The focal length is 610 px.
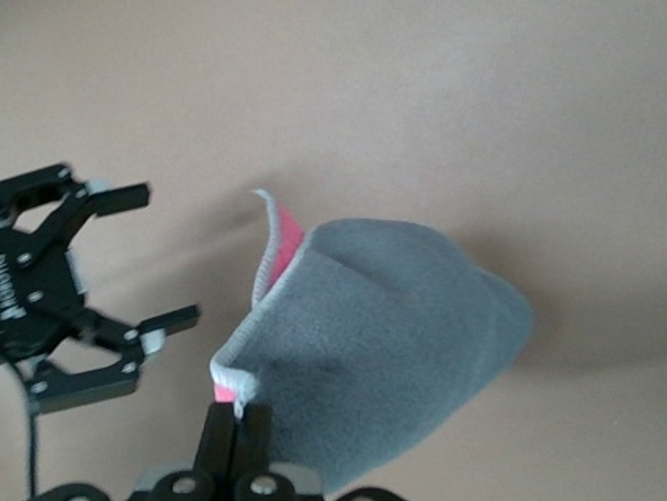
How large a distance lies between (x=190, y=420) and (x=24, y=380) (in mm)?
279

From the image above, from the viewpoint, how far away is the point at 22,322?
332 millimetres

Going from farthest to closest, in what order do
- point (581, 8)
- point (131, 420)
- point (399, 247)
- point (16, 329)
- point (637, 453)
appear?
point (131, 420) > point (637, 453) > point (581, 8) > point (16, 329) > point (399, 247)

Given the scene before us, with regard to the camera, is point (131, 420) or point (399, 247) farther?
point (131, 420)

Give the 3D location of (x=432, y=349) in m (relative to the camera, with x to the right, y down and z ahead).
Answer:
(0.032, 0.032, 0.206)

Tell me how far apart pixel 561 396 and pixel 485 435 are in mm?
67

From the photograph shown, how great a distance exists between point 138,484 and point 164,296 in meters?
0.481

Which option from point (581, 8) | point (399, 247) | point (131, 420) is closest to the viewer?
point (399, 247)

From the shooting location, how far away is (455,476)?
513 mm

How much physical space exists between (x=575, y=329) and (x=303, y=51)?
304 mm

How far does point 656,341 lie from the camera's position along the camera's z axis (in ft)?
1.463

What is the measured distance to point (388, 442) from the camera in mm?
190

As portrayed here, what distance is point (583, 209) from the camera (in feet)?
1.471

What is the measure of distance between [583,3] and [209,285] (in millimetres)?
382

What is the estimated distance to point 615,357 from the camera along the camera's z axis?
457mm

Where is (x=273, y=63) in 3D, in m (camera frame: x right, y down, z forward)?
(-0.052, -0.161, 0.513)

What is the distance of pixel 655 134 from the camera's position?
42.6 cm

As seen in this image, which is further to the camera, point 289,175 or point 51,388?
point 289,175

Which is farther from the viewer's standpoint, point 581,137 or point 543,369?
point 543,369

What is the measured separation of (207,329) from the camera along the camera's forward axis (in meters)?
0.576

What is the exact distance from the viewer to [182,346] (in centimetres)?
58.9

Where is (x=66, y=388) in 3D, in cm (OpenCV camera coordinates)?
(-15.1, 7.8, 33.6)

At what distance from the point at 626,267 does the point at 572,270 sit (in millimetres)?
36
